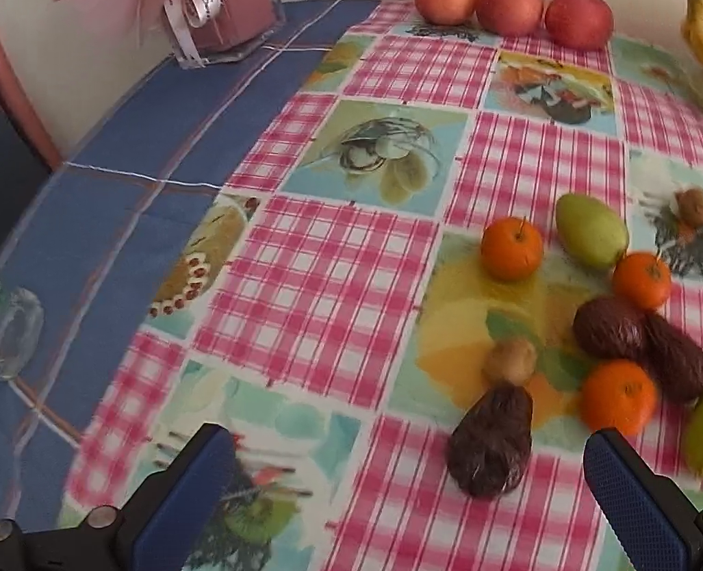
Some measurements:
The estimated depth of the dark wrinkly fruit seen at (491, 449) from the camera is 15 centimeters.
Measured from the camera, point (304, 539) is 17 centimeters away.
The depth of point (638, 395) is 15 centimeters.
Point (661, 565) is at a depth of 5 centimeters.
From the viewpoint of this photo, point (155, 209) is 31 centimeters away.
Point (458, 420) is at a depth of 19 centimeters.
From the camera's viewpoint, the closer of point (455, 86) and point (541, 457) is point (541, 457).
